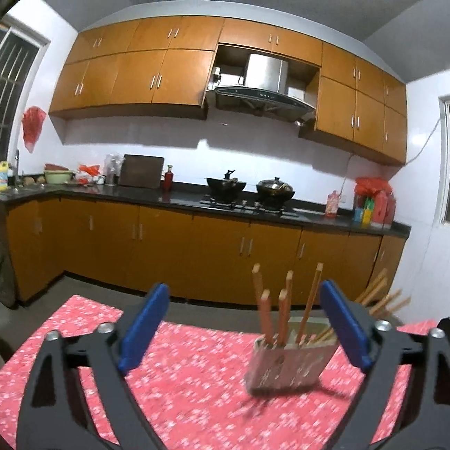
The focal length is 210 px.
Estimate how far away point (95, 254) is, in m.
1.33
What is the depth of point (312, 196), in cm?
202.8
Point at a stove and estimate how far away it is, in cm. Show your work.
Location: (248, 207)
Endpoints: (200, 201), (296, 213)
Apparent size = sqrt((296 - 200)**2 + (213 - 201)**2) = 97 px
Real size ~ 77.9 cm
Distance = focal length * real size / apparent size = 210 * 77.9 / 97 = 168.6 cm
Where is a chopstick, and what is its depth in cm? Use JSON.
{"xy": [300, 333], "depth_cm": 27.2}
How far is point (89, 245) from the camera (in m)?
1.31
